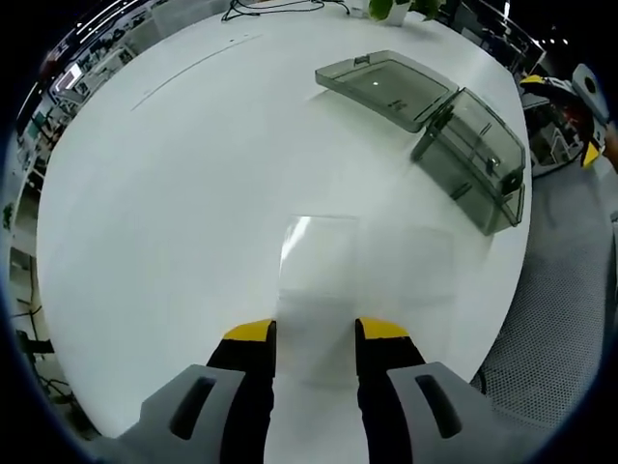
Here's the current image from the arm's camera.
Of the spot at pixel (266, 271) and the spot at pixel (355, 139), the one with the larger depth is the spot at pixel (355, 139).
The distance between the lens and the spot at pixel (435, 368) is 53 millimeters.
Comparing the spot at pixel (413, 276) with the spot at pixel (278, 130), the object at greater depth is the spot at pixel (278, 130).
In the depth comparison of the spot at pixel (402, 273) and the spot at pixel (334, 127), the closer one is the spot at pixel (402, 273).
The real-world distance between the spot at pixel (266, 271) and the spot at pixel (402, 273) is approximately 95 millimeters.
